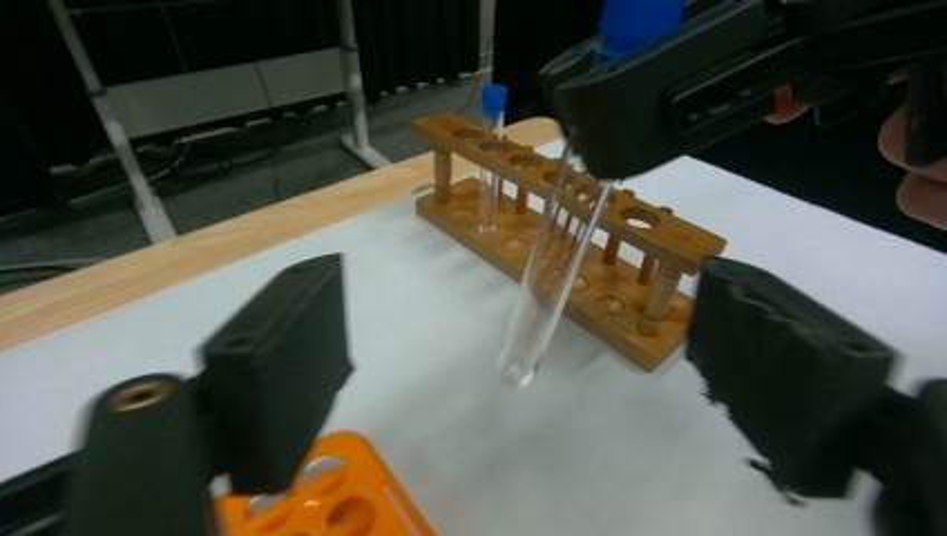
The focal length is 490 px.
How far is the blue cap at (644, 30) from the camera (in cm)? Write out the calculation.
Real span ≈ 1.5 cm
Opposite edges: (599, 30), (671, 30)
Span in pixels = 671 - 599 = 72 px
Distance = focal length · real span / span in pixels = 490 · 1.5 / 72 = 10.2 cm
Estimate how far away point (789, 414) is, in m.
0.069
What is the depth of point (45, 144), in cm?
167.1
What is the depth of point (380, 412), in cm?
27.3
